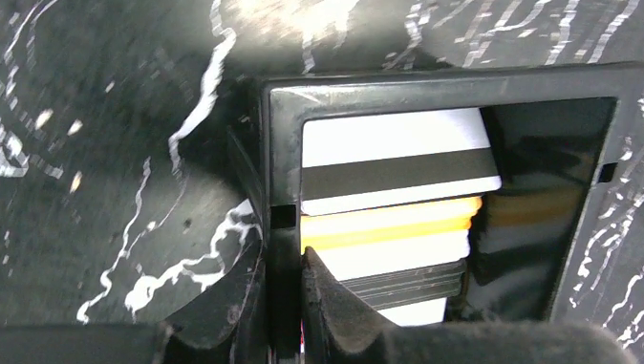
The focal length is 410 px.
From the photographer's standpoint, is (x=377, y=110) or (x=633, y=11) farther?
(x=633, y=11)

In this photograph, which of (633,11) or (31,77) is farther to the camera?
(633,11)

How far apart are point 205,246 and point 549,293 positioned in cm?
15.0

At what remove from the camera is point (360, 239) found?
17.1 cm

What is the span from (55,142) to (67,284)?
0.228 ft

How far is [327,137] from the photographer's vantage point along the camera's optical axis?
0.153 meters

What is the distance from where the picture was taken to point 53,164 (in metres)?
0.164

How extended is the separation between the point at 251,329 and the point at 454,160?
0.118 meters

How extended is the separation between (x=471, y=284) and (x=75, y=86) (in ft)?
0.636

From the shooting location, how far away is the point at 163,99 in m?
0.168

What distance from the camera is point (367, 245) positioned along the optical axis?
173mm

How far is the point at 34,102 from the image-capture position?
0.154 meters

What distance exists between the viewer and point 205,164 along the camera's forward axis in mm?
183

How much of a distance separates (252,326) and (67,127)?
129 millimetres

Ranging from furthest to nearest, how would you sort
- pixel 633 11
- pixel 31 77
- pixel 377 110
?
pixel 633 11, pixel 31 77, pixel 377 110

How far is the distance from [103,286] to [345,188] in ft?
0.420

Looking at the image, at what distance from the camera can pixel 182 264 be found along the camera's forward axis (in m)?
0.198

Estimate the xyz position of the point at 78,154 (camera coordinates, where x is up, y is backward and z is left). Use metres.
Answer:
(0.012, -0.166, 0.102)

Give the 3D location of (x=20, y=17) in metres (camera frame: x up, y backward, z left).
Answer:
(0.060, -0.144, 0.110)

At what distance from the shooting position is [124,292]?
0.194m

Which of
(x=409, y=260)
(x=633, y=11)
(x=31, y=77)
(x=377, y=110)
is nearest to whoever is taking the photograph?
(x=377, y=110)

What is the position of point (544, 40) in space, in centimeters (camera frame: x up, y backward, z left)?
(6.8, -21.0, -10.6)

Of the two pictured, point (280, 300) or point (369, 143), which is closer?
point (280, 300)
